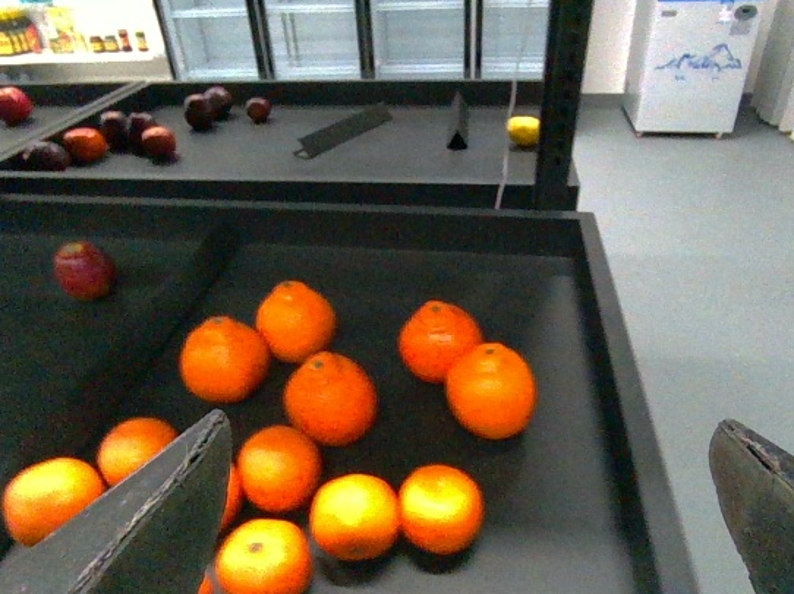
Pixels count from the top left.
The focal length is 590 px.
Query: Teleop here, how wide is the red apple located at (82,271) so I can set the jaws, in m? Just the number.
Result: 0.097
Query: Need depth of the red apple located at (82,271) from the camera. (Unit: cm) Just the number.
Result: 83.7
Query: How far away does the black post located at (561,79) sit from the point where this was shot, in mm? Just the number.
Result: 843
